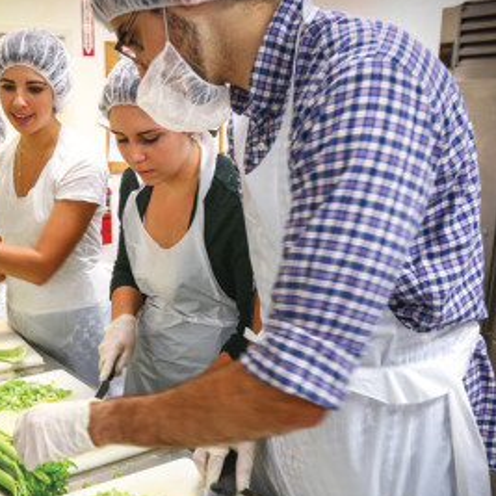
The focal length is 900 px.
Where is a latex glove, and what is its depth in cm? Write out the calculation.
Location: (52, 431)
Edges: (15, 448), (97, 400)
Size in the image = √((97 − 15)² + (448 − 400)²) = 95 px
Physical size ≈ 13.9 cm
Distance = focal length × physical size ÷ size in the image = 900 × 13.9 ÷ 95 = 131.7 cm
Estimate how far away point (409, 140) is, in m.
1.040
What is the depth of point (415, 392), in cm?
136.9
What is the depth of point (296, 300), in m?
1.028
